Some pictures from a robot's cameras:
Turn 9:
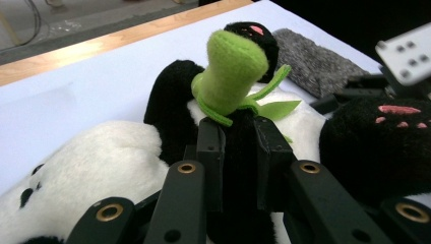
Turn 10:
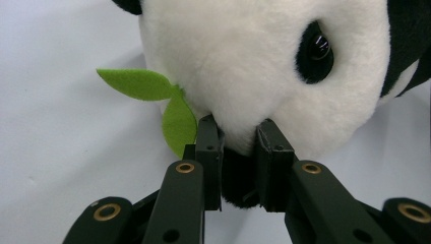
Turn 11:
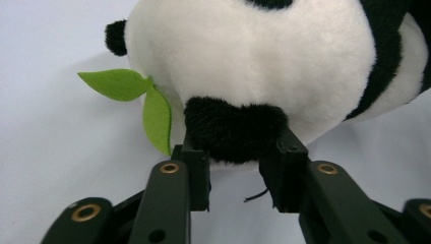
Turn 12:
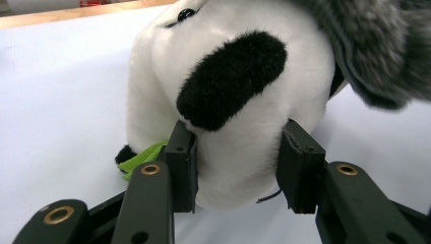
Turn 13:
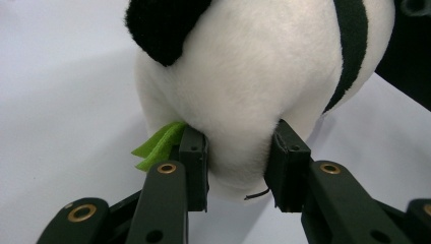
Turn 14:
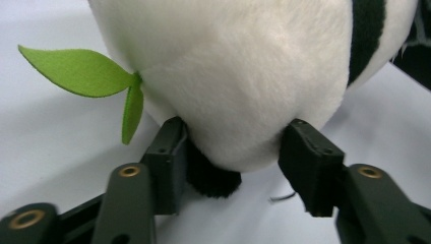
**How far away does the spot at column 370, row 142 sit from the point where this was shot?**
Around 22.4 centimeters.

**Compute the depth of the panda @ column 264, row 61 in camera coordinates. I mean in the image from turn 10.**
Close to 10.4 centimeters.

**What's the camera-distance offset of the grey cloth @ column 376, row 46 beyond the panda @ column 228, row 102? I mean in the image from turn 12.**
The grey cloth @ column 376, row 46 is farther by 3.1 centimeters.

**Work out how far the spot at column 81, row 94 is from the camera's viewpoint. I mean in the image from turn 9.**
Estimated at 26.9 centimeters.

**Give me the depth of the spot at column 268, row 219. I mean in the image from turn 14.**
About 13.2 centimeters.

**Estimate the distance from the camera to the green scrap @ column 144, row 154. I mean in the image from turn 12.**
It's roughly 11.9 centimeters from the lens.

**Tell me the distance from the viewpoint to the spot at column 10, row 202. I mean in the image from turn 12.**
13.1 centimeters, roughly.

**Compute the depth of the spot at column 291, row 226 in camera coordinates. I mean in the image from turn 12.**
Estimated at 16.4 centimeters.

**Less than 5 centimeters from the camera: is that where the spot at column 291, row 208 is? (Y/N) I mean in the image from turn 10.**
N

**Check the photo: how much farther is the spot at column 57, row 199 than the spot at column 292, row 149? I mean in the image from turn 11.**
It's 3.5 centimeters deeper.

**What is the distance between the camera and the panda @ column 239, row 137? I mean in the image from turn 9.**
9.7 centimeters, roughly.

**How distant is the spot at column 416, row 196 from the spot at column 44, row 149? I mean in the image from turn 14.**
I'd say 29.0 centimeters.

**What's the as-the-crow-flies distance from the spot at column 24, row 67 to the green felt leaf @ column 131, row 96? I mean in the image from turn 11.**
About 9.2 centimeters, straight-line.

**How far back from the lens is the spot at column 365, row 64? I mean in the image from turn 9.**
Somewhere near 40.8 centimeters.

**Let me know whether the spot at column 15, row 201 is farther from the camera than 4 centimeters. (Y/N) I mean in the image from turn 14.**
Y

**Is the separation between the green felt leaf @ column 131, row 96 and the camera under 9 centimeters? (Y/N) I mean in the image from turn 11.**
N

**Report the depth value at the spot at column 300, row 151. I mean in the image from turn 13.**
Close to 7.5 centimeters.

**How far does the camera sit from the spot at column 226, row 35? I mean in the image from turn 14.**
8.3 centimeters.

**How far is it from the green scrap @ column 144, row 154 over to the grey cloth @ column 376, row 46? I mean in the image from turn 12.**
approx 14.0 centimeters

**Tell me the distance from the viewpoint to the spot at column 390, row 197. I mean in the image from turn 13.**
Around 23.4 centimeters.

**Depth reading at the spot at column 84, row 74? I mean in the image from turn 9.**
Depth: 28.8 centimeters.

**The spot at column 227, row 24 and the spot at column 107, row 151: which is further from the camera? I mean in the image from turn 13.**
Farther: the spot at column 107, row 151

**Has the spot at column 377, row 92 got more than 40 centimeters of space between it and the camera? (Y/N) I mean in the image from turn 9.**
N

